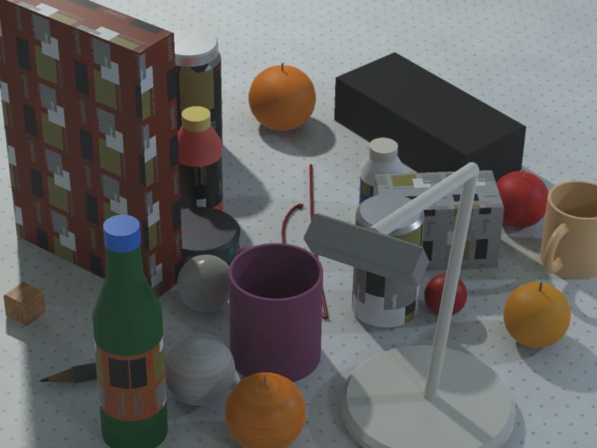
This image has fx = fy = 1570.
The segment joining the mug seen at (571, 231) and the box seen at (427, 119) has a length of 0.25 m.
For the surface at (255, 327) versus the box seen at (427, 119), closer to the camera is the surface at (255, 327).
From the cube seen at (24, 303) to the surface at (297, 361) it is 0.28 m.
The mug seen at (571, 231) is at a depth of 1.59 m.
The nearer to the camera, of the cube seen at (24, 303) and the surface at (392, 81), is the cube seen at (24, 303).
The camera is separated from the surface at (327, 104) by 1.89 m.
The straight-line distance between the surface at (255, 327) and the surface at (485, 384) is 0.22 m.
